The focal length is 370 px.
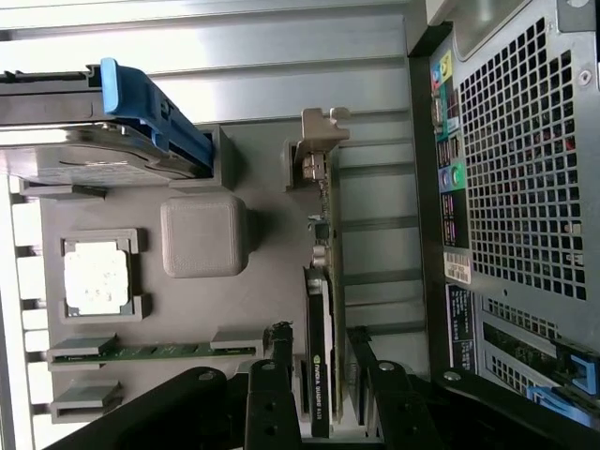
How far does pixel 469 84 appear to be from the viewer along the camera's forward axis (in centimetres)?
20.4

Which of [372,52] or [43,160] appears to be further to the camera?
[372,52]

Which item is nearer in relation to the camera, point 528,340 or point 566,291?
point 566,291

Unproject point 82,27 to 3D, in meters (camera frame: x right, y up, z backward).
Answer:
(-0.161, 0.150, -0.271)

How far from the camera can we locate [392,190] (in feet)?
0.897

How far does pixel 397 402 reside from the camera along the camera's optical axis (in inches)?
3.38

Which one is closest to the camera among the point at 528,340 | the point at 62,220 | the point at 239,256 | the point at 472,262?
the point at 239,256

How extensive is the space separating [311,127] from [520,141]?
0.324 feet

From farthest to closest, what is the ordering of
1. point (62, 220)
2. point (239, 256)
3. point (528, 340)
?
point (62, 220)
point (528, 340)
point (239, 256)

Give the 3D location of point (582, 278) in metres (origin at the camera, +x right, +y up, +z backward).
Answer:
(0.105, -0.018, -0.135)

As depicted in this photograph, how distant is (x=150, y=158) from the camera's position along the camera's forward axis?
16.3 centimetres

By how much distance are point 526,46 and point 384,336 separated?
0.661 feet

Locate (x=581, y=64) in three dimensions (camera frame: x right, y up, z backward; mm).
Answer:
(98, 58, -127)

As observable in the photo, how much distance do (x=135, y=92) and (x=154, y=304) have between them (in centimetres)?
18.9

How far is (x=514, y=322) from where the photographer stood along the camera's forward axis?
19.2 centimetres

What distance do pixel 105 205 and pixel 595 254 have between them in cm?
28.1

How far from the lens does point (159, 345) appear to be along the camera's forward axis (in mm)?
265

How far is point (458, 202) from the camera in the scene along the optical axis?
23.0 cm

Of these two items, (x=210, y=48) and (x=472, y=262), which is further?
(x=210, y=48)

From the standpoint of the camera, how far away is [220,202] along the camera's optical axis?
0.129 meters

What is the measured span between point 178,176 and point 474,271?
0.607ft

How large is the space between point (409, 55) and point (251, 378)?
9.39 inches

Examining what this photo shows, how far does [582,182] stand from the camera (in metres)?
0.131
